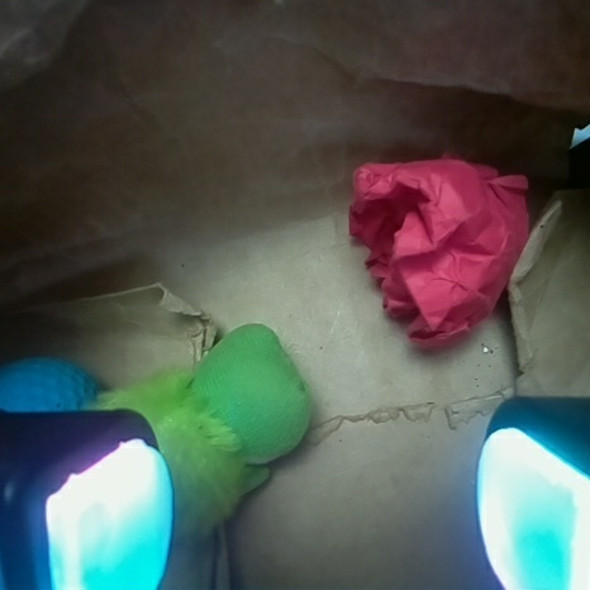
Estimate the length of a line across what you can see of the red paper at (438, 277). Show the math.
True span: about 5.1 cm
Opposite edges: (438, 160), (438, 345)
Span in the image = 345 - 160 = 185 px
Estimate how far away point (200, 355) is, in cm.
13.8
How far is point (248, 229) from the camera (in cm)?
15.1
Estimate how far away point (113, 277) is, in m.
0.148
